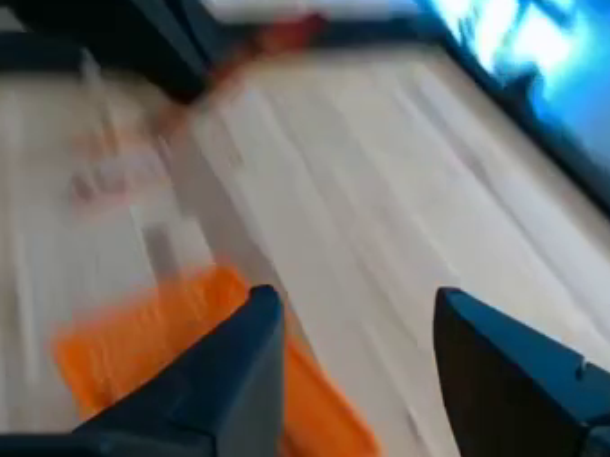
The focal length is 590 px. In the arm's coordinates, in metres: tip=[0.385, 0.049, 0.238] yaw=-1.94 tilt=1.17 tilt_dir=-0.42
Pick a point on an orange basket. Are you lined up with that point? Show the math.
Orange basket: at (152, 335)
Going straight down, the gripper lands: below the image
Error right in the image ≈ -0.083 m
Error up in the image ≈ 0.137 m
Image right, in the arm's axes = (cos(yaw), sin(yaw)) = (cos(-1.94), sin(-1.94)) = (-0.361, -0.933)
Image up, in the arm's axes = (-sin(yaw), cos(yaw)) = (0.933, -0.361)
Move = error right × image right + error up × image up = -0.083 × (-0.361, -0.933) + 0.137 × (0.933, -0.361) = (0.158, 0.028) m
Target = tip + move = (0.385, 0.049) + (0.158, 0.028) = (0.543, 0.077) m
Length of the move = √(0.158² + 0.028²) = 0.160 m
Lined up (within 0.02 m)? 0.160 ≥ 0.02, so no
